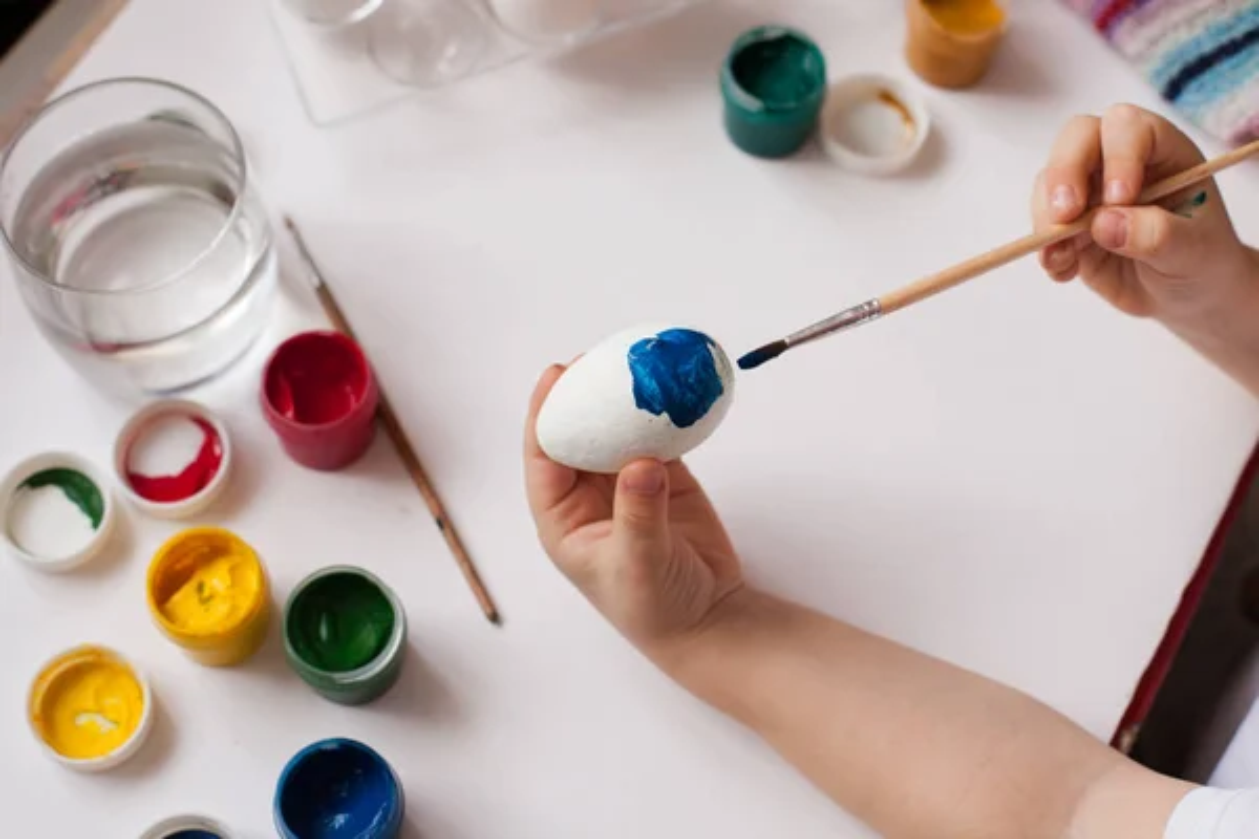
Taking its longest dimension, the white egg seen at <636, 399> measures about 62 millimeters.
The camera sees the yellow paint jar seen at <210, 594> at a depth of 641 millimeters.
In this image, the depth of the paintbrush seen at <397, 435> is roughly 674 millimeters.
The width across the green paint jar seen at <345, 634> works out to 40 millimeters.
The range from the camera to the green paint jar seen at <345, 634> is 638 millimeters.
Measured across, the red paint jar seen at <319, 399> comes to 40 millimeters.
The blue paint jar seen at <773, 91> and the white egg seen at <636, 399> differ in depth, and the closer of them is the white egg.
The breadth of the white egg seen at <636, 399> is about 40 millimeters.
